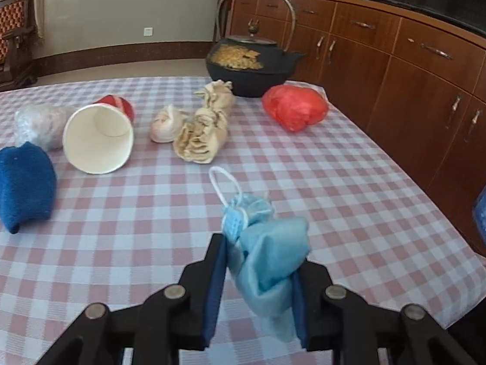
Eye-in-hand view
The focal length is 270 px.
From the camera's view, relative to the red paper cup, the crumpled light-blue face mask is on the right.
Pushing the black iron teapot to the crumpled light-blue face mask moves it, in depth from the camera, closer
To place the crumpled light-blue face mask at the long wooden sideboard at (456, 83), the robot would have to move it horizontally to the right in the image.
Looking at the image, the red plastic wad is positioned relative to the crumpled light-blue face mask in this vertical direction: up.
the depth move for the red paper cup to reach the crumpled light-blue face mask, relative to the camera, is closer
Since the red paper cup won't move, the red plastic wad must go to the left in the image to meet it.
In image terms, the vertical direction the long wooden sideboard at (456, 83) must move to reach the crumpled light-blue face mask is down.
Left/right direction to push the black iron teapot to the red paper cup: left.
